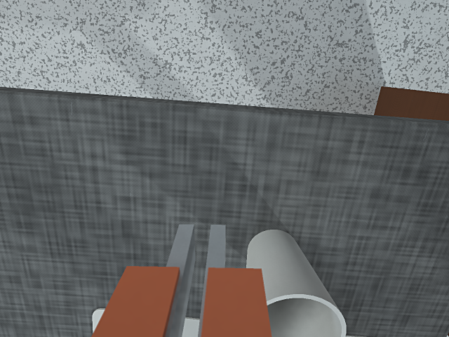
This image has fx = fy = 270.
> how far till the fingertips are even with pixel (438, 321)
Measure in inches. Number only.
4.8
> Tell me if the cup is further right than the fingers. Yes or no?
Yes
> am I lined up on pixel (238, 211) to within 1 inch
Yes or no?
No
> What's the along-axis gap between the gripper tips and the cup, in inches? Number only.
1.8
> Forward distance along the gripper's axis, fingertips to pixel (238, 211), in inches? Number only.
4.9
> Sideways adjustment for pixel (438, 321), in inches? Number only. Use signs: + is left.
-9.3
> Do I correct left or right to get aligned with pixel (140, 109)?
left
> Estimate how far from the lens pixel (140, 109) is. Measure in inches. Number only.
8.5
